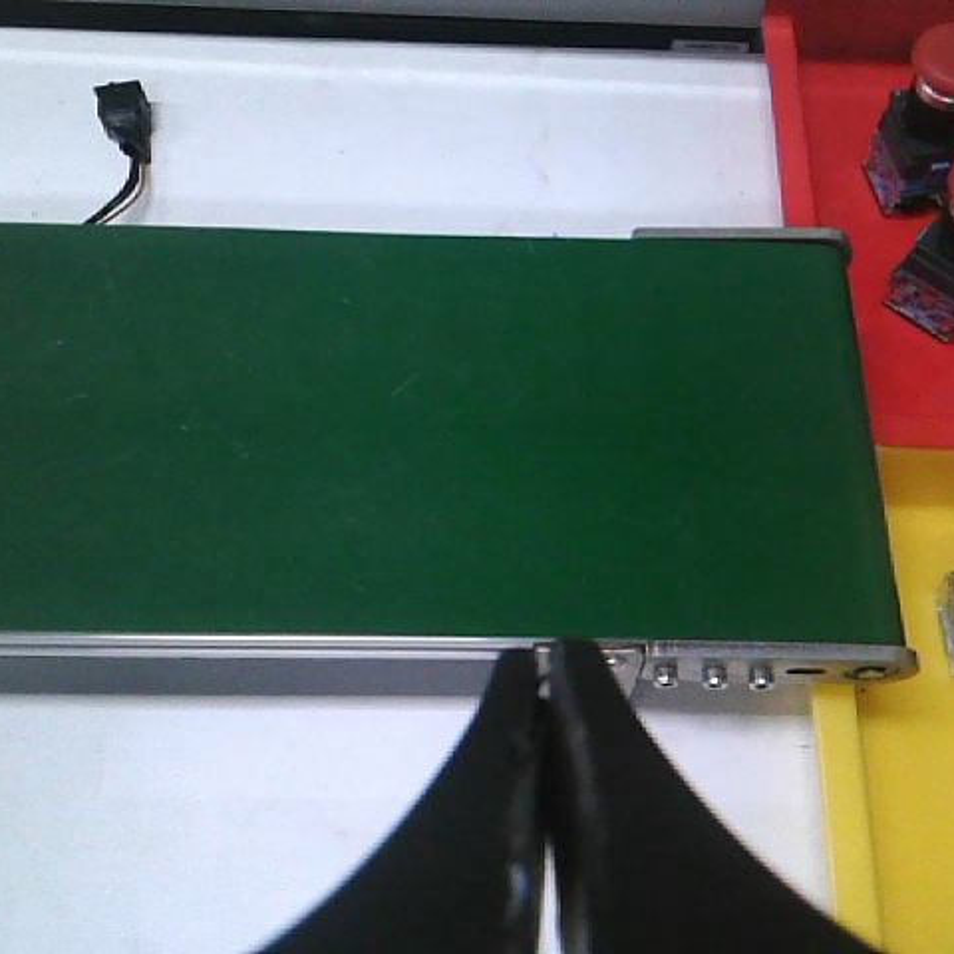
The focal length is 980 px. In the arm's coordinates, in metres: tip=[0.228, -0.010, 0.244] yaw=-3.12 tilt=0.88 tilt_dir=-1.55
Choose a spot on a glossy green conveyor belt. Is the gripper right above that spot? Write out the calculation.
Glossy green conveyor belt: at (185, 428)
Going straight down, the gripper lands at: (570, 907)
Gap right in the picture ≈ -0.119 m
Gap up in the picture ≈ 0.135 m
Picture right, in the arm's axes = (cos(yaw), sin(yaw)) = (cos(-3.12), sin(-3.12)) = (-1.000, -0.022)
Picture up, in the arm's axes = (-sin(yaw), cos(yaw)) = (0.022, -1.000)
Move = gap right · picture right + gap up · picture up = -0.119 · (-1.000, -0.022) + 0.135 · (0.022, -1.000) = (0.122, -0.132) m
Goal = tip + move = (0.228, -0.010) + (0.122, -0.132) = (0.350, -0.142) m
Distance to move = √(0.122² + (-0.132)²) = 0.180 m
Lined up (within 0.02 m)? 0.180 ≥ 0.02, so no
